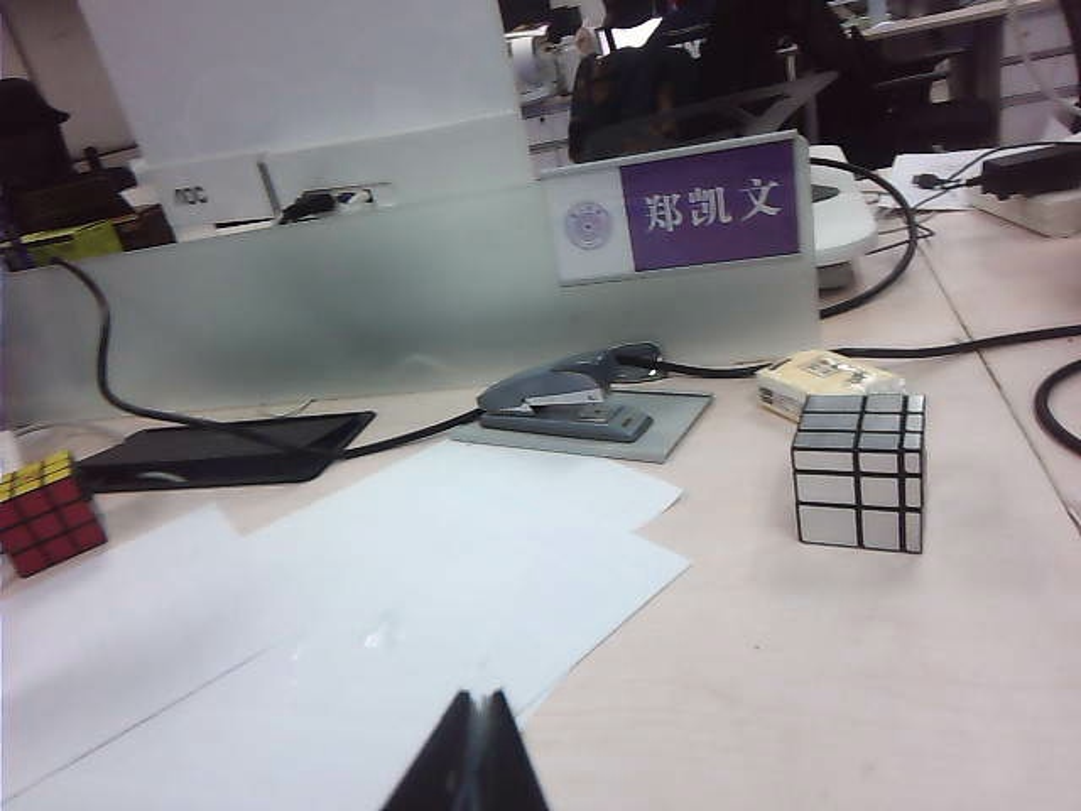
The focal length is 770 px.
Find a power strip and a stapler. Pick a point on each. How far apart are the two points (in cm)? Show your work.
Power strip: pixel (1053, 215), depth: about 70.3 cm
Stapler: pixel (558, 397), depth: about 54.3 cm
Gap across the image: about 48.3 cm
Depth gap = 70.3 - 54.3 = 16.0 cm
Straight-line distance = sqrt(gap across the image^2 + depth gap^2) = sqrt(48.3^2 + 16.0^2) = 50.9 cm
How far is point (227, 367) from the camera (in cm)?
74.1
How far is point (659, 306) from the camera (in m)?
0.598
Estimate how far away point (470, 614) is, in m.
0.400
